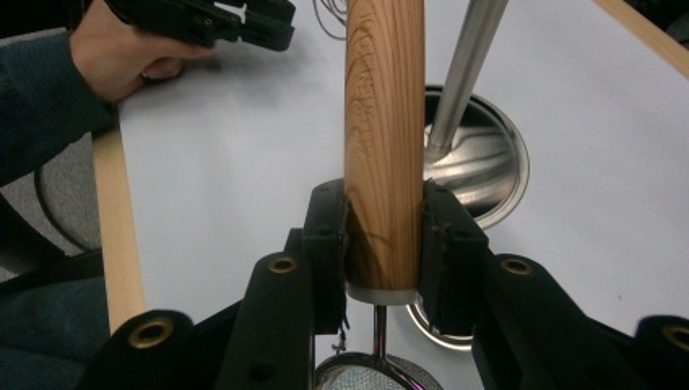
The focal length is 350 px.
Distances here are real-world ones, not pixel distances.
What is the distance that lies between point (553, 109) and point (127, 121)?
0.39 metres

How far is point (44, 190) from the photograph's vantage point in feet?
3.37

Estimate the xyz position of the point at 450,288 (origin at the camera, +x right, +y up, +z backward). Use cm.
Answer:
(2.3, -2.1, -7.7)

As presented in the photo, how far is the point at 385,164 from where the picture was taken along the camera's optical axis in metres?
0.09

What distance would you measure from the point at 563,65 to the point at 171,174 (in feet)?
1.23

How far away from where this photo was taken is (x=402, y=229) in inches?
3.64

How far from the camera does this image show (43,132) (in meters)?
0.29

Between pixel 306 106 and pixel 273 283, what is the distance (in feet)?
0.91

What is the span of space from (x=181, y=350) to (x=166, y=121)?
1.019ft

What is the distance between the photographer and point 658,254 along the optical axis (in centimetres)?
25.1

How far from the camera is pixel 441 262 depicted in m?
0.08

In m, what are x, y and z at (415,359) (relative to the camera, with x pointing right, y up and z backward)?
(0.045, -0.105, -0.223)

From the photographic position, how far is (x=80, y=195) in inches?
40.24

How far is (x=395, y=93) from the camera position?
0.09m

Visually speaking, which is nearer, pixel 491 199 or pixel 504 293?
pixel 504 293

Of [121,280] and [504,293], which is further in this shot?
[121,280]

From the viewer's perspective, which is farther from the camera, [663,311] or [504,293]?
[663,311]

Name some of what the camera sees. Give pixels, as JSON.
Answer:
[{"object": "mesh strainer bowl", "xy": [358, 382]}]
